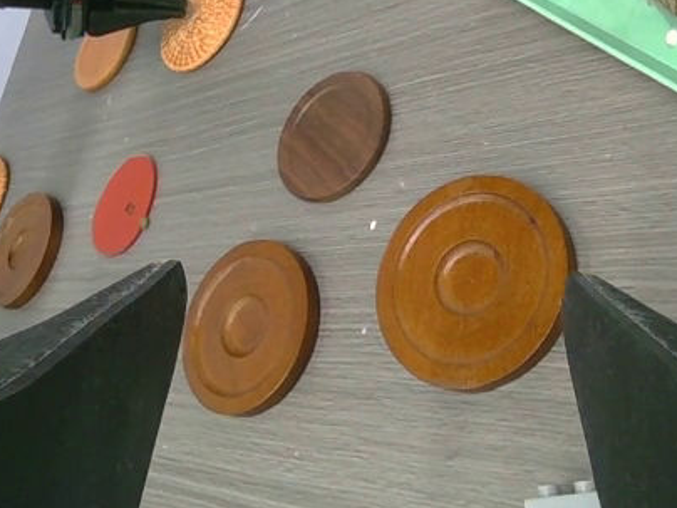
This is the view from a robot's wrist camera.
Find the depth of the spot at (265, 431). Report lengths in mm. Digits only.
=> 432
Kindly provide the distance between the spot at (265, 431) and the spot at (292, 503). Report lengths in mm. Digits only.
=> 46
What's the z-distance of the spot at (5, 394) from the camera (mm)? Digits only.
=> 86
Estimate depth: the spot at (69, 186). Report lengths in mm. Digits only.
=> 674
